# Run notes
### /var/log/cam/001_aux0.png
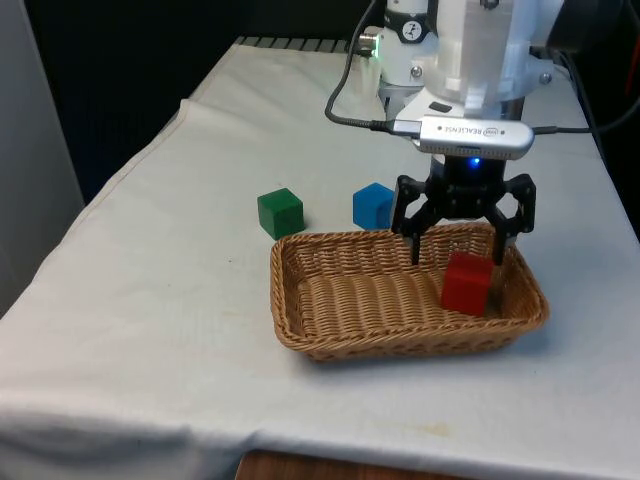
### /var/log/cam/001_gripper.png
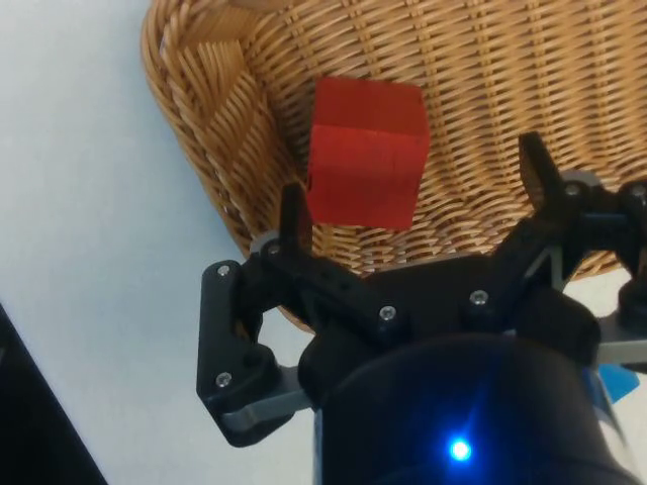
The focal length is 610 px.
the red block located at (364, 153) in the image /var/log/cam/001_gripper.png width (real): 4.9cm
